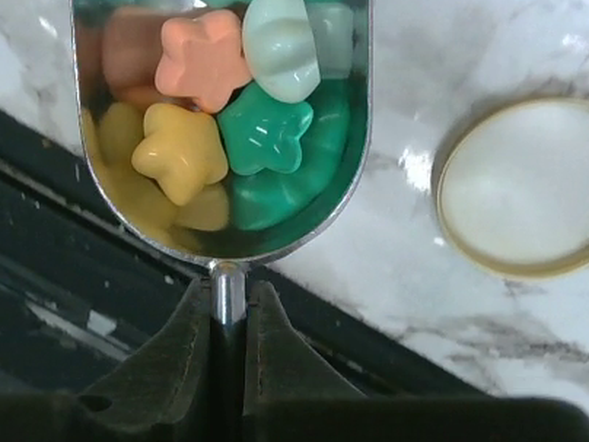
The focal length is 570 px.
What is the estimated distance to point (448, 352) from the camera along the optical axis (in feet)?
1.013

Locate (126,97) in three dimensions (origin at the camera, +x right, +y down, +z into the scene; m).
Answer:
(-0.038, -0.028, 0.127)

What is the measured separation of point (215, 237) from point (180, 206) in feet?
0.035

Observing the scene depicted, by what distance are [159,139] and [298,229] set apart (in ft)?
0.118

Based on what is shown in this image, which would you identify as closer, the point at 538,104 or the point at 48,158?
the point at 538,104

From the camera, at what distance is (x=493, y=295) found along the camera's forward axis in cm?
29.1

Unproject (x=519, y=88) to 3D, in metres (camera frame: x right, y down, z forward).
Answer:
(0.095, -0.056, 0.247)

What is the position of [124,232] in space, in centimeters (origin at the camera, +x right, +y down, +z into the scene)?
(-9.1, 0.6, 30.2)

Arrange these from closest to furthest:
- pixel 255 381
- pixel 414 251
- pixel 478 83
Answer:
1. pixel 255 381
2. pixel 478 83
3. pixel 414 251

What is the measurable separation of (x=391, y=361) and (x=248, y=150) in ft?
0.722

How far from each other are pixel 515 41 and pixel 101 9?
0.590 ft

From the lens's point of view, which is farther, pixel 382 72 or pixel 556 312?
pixel 556 312

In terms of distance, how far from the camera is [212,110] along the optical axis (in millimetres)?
130

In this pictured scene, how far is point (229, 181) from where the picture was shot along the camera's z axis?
0.131m

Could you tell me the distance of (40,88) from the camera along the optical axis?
0.882 feet

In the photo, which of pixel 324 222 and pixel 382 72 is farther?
pixel 382 72

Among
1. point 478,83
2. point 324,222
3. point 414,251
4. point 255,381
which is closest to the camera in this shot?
point 255,381

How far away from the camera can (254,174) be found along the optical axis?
131mm

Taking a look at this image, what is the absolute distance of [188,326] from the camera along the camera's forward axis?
0.106 meters

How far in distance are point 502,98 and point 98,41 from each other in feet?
0.604

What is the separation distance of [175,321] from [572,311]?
0.243m

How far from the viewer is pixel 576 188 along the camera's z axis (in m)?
0.262

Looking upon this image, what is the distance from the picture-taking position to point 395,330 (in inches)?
12.06
